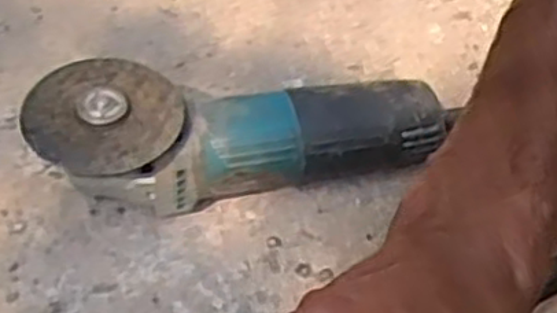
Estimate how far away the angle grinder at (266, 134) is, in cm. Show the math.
Edges: (19, 114), (441, 145)
Real size ~ 27.0 cm
Apparent size = sqrt((441 - 19)**2 + (145 - 114)**2) = 423 px
Focal length ~ 870 px
Depth = focal length * real size / apparent size = 870 * 27.0 / 423 = 55.5 cm
